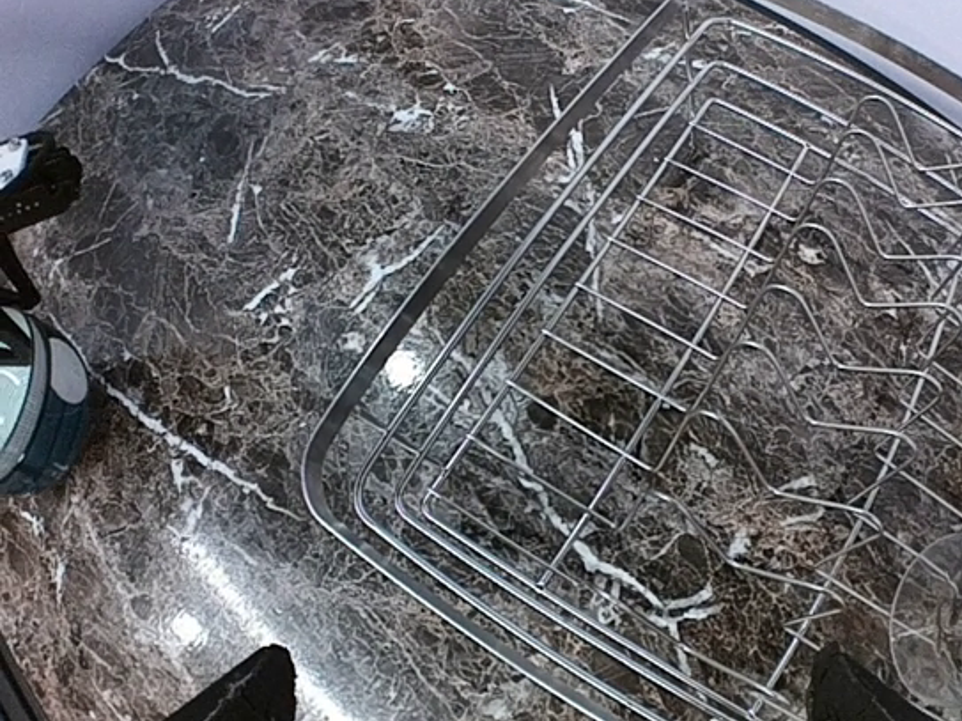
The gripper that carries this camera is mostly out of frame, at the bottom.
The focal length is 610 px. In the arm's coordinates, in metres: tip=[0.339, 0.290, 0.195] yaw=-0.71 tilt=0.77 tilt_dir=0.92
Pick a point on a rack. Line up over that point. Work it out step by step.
Rack: at (587, 365)
Going straight down, the gripper lands at: (576, 625)
Error right in the image ≈ 0.007 m
Error up in the image ≈ 0.126 m
Image right, in the arm's axes = (cos(yaw), sin(yaw)) = (cos(-0.71), sin(-0.71)) = (0.758, -0.652)
Image up, in the arm's axes = (-sin(yaw), cos(yaw)) = (0.652, 0.758)
Move = error right × image right + error up × image up = 0.007 × (0.758, -0.652) + 0.126 × (0.652, 0.758) = (0.087, 0.091) m
Goal = tip + move = (0.339, 0.290) + (0.087, 0.091) = (0.426, 0.381) m
Distance to move = √(0.087² + 0.091²) = 0.126 m
Lined up to begin with (within 0.02 m)? 0.126 ≥ 0.02, so no
